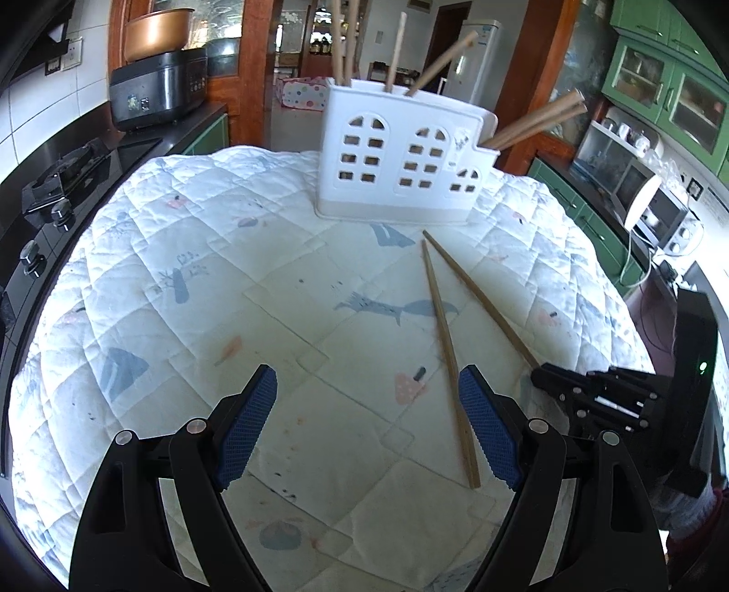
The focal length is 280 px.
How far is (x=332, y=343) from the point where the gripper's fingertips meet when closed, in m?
0.07

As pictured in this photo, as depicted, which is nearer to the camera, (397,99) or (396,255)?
(397,99)

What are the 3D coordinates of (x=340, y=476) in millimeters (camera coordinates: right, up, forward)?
(-16, -107, 140)

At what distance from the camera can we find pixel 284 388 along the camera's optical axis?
0.560ft

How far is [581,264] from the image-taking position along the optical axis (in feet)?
1.14

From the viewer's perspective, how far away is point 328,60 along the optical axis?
3261 millimetres

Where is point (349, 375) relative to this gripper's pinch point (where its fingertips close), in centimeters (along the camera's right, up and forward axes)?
(-1.2, -2.0, 5.5)

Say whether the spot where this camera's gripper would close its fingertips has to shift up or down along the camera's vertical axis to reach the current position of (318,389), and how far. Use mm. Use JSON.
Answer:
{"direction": "down", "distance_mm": 27}

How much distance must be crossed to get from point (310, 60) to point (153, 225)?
477.5 cm

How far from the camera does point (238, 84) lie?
2.280 ft

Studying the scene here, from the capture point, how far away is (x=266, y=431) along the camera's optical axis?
0.15 m

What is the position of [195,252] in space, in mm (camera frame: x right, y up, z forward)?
(-164, 40, 231)

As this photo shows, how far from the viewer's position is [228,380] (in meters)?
0.17

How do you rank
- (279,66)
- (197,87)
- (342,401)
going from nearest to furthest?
(342,401) < (197,87) < (279,66)

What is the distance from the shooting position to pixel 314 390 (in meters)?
0.17

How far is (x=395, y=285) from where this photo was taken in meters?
0.25

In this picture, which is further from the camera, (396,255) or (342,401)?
(396,255)

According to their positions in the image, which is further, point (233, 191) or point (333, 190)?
point (233, 191)

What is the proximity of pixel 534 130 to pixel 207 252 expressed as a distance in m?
0.35

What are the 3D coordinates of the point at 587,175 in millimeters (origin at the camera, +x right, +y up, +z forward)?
(1077, 582, 967)

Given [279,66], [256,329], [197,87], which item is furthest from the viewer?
[279,66]

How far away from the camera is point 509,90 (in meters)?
0.98

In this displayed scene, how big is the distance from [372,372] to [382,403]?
0.02 meters

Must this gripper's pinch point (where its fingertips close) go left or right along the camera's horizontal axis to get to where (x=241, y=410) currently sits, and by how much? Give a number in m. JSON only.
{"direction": "left", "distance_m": 0.041}

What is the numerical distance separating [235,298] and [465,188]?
26.6 cm

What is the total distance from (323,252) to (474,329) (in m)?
0.15

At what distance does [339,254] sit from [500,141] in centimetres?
21.4
